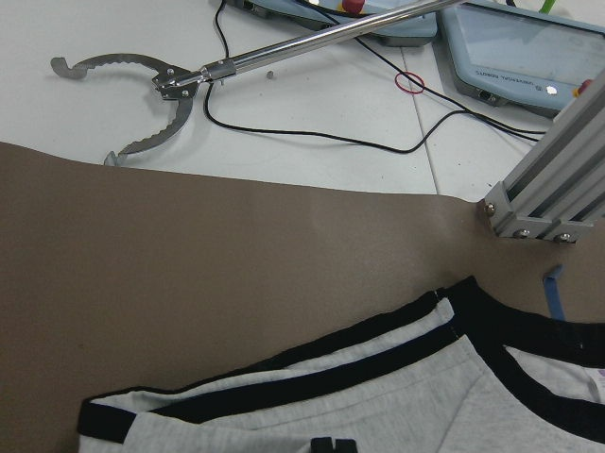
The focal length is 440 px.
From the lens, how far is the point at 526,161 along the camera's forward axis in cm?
28.0

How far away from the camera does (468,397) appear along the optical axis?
23.8 cm

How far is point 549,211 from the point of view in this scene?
284 millimetres

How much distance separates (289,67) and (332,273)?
35.8 centimetres

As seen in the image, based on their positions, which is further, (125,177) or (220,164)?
(220,164)

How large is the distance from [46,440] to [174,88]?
349 millimetres

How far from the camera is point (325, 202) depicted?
29.5 cm

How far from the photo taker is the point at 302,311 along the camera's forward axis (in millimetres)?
249

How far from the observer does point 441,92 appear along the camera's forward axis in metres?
0.575

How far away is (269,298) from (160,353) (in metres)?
0.064

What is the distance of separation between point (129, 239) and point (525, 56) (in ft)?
1.956

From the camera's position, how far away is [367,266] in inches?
10.79

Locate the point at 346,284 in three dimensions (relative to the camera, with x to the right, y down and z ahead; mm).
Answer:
(26, 33, 264)

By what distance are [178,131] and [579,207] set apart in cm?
34.1

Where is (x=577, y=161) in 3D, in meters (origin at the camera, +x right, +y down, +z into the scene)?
(0.153, -0.038, 0.244)

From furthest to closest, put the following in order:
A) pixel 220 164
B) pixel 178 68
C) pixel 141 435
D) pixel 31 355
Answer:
pixel 178 68 → pixel 220 164 → pixel 31 355 → pixel 141 435

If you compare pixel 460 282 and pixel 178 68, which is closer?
pixel 460 282

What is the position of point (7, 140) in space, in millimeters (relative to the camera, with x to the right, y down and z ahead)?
(-271, -82, 401)

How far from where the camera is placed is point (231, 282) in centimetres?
25.0

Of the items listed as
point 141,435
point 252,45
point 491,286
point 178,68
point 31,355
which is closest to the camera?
point 141,435

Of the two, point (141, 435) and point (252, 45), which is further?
point (252, 45)

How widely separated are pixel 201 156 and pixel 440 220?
0.799 feet

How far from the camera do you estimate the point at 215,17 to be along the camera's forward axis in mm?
570
